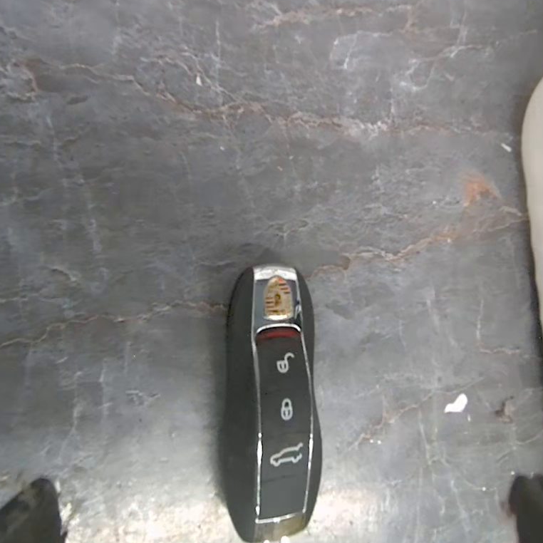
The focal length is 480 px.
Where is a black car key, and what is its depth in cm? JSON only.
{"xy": [269, 435], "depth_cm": 14.1}
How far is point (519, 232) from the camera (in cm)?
21.2
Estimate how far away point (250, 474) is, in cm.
14.1
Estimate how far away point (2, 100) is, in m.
0.136
